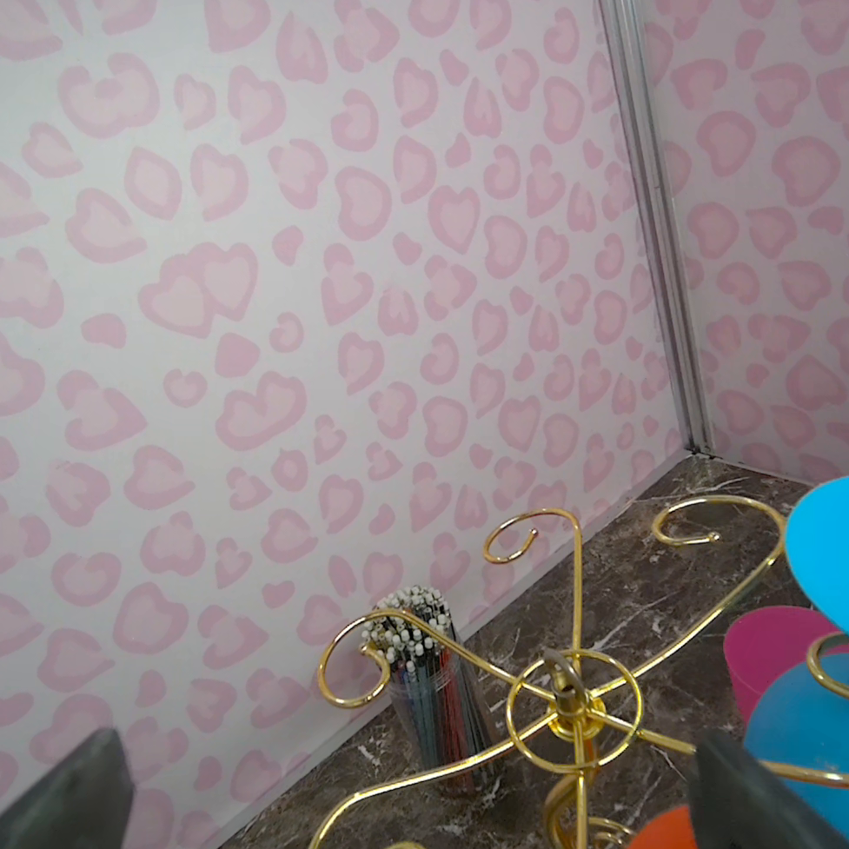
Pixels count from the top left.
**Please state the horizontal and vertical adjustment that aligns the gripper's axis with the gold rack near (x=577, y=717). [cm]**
Go 7.5 centimeters right and 12.0 centimeters down.

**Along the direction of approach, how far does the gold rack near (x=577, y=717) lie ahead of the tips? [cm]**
10.4 centimeters ahead.

